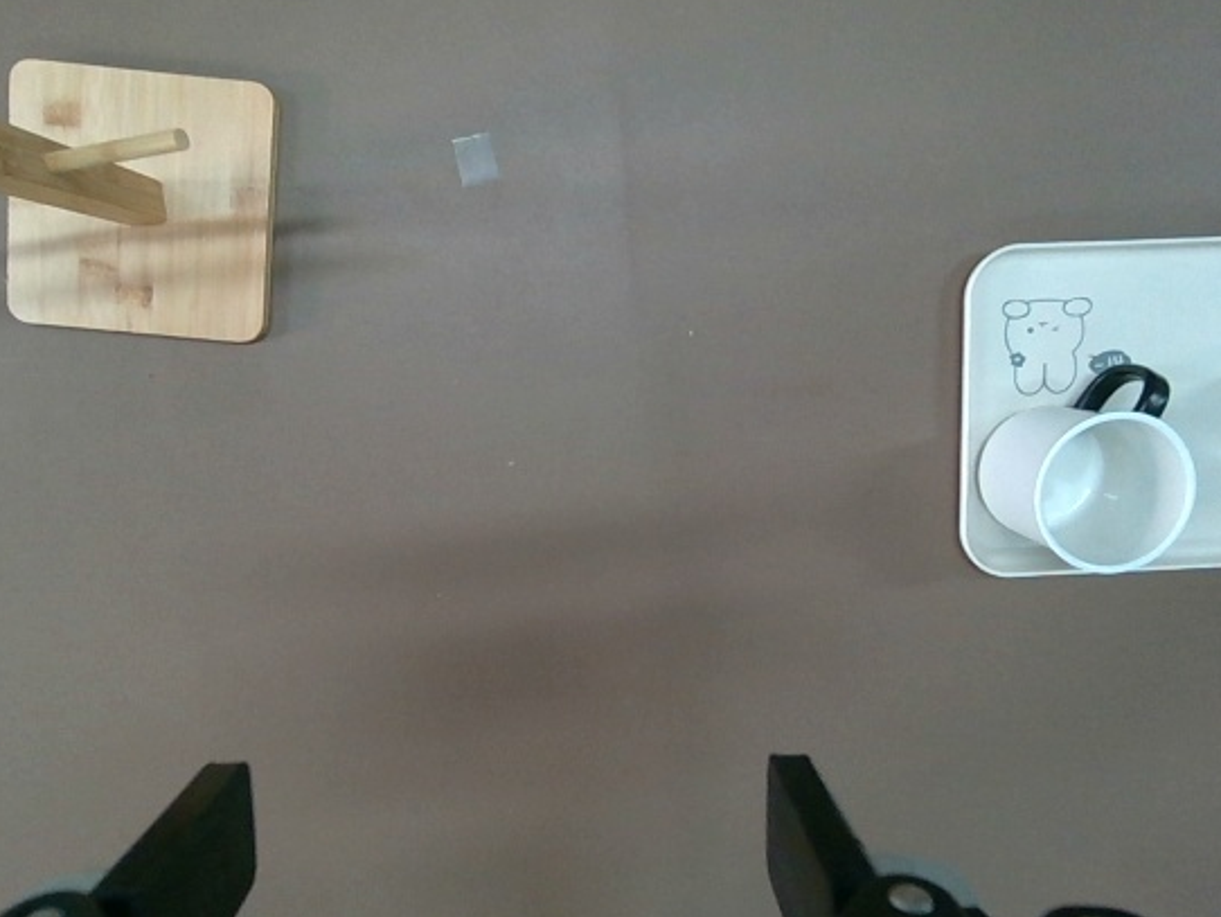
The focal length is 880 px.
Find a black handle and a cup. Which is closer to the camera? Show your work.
Black handle: at (1152, 404), depth ≈ 52.5 cm
Cup: at (1086, 478), depth ≈ 58.3 cm
Comparison: 52.5 < 58.3
Closer: black handle
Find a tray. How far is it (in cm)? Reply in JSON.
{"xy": [1190, 309], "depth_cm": 56.9}
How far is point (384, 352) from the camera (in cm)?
56.1
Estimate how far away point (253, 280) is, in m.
0.547
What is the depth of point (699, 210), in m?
0.554
